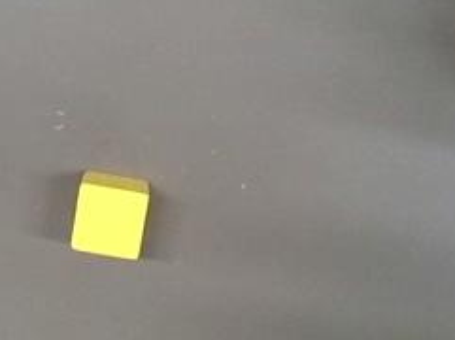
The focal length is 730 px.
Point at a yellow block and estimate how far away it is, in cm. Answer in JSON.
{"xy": [110, 214], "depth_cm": 51.9}
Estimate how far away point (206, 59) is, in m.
0.548
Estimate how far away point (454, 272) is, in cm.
56.8
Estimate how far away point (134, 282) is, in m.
0.575
